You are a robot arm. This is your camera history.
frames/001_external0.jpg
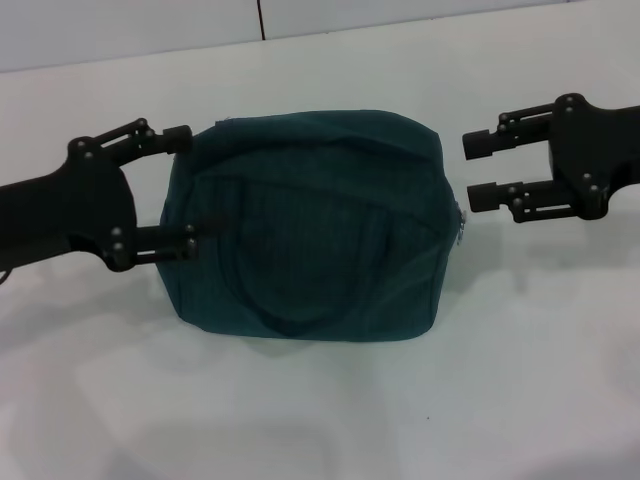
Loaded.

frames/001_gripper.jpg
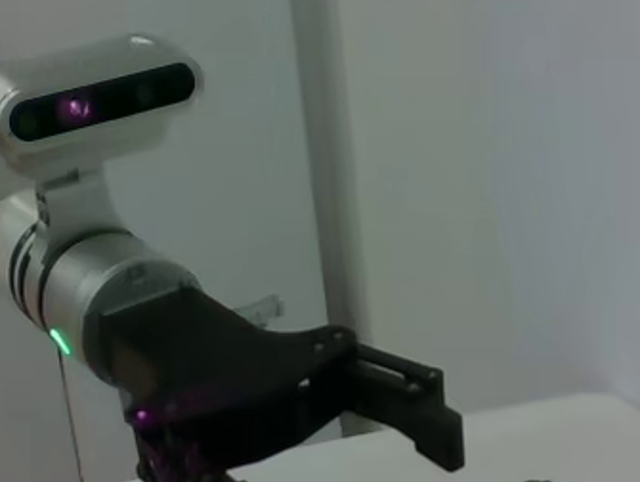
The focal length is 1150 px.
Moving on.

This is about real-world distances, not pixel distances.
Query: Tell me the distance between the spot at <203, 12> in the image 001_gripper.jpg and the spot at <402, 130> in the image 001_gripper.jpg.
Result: Estimated: 30 centimetres.
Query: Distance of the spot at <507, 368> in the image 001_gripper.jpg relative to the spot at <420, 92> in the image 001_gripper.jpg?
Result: Somewhere around 29 centimetres.
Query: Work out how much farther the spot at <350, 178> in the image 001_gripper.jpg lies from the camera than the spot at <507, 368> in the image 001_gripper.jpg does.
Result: Close to 33 centimetres.
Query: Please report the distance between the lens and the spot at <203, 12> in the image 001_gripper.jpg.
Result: Maybe 138 centimetres.
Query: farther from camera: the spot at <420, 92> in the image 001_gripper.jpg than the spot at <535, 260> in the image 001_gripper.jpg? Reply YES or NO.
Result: YES
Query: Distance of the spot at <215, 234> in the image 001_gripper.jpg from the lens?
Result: Close to 145 centimetres.
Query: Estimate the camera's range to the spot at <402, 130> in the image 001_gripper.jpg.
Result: Approximately 126 centimetres.
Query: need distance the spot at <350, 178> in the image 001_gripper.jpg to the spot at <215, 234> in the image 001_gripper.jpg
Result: I get 18 centimetres.
